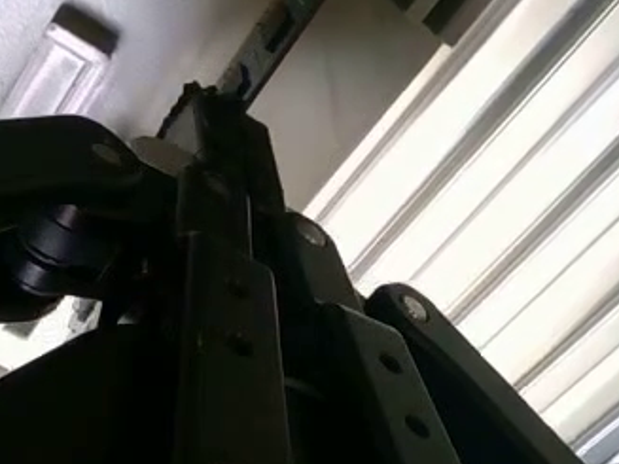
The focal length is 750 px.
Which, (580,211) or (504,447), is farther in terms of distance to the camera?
(580,211)

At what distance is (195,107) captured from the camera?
14.9 centimetres

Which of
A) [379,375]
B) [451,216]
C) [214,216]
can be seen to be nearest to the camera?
[379,375]

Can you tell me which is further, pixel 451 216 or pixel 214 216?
pixel 451 216

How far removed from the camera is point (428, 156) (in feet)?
0.74

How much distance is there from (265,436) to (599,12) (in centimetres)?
17.8

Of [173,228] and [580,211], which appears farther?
[580,211]

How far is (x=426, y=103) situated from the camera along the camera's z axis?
217 millimetres

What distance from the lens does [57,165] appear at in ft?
0.32

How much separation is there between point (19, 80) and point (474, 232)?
144 millimetres

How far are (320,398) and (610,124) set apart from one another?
0.17 meters

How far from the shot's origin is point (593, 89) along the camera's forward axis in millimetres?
223

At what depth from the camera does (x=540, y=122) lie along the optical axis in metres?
0.23

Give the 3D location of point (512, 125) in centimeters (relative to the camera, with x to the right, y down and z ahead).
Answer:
(5.8, -3.1, 22.5)

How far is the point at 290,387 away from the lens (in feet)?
0.31

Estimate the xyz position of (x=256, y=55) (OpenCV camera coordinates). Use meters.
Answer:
(-0.011, -0.038, 0.159)

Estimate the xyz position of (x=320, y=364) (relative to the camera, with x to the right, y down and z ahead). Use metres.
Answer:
(0.001, 0.016, 0.096)

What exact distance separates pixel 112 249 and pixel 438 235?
150 millimetres

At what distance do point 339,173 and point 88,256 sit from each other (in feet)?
0.41

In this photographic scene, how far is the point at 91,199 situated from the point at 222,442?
0.05m

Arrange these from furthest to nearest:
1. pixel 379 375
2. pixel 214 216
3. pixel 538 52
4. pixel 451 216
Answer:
pixel 451 216, pixel 538 52, pixel 214 216, pixel 379 375

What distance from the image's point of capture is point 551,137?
22.9 centimetres

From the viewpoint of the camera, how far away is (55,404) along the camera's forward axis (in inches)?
2.89
